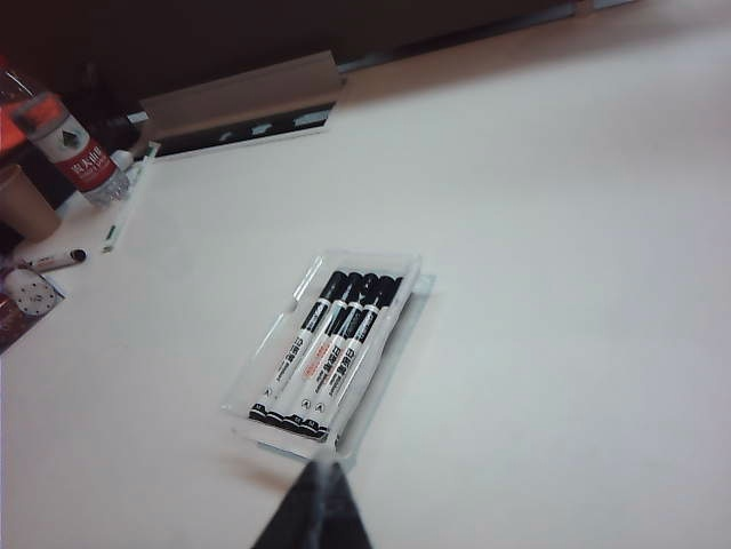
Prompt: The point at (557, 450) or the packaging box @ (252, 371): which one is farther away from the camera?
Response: The packaging box @ (252, 371).

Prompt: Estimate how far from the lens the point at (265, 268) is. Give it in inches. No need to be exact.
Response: About 21 inches.

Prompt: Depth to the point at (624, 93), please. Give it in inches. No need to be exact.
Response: About 20 inches.

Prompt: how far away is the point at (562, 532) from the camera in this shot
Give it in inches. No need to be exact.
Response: About 11 inches.

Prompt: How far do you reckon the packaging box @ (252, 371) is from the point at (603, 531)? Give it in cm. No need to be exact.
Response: About 28 centimetres.

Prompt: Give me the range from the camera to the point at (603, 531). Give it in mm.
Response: About 268 millimetres.

